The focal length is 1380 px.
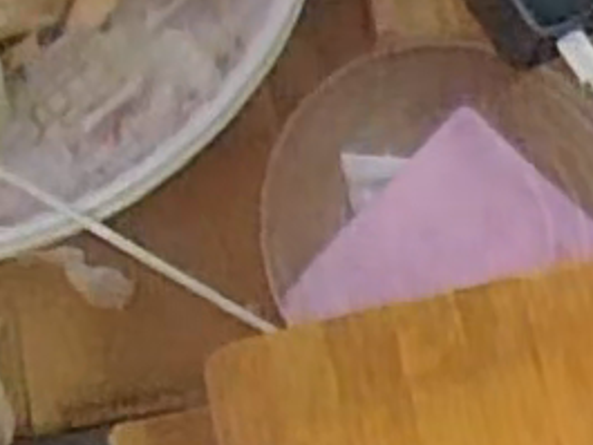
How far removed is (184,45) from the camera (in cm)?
59.6

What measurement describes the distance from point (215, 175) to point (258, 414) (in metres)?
0.195

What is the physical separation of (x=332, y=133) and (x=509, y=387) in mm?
197

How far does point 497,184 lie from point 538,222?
2.4cm

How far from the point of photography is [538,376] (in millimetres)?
421

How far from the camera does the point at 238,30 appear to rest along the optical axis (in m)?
0.598

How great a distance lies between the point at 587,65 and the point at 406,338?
19.2 centimetres

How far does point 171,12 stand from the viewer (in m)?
0.596

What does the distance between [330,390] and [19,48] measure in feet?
0.780

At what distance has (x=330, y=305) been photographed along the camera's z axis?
1.864 ft

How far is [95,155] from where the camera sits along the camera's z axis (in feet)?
1.899

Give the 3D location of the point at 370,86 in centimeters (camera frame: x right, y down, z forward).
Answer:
(3.2, -5.9, 59.7)

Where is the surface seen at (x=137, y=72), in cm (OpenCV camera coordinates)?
(-6.8, -6.4, 59.4)

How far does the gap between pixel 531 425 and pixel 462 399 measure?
0.88 inches

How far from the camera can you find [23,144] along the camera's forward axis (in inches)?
22.66

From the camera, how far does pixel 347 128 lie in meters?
0.597

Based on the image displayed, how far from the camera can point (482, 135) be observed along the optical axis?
595mm

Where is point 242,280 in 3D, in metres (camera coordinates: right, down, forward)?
(-0.023, 0.025, 0.594)
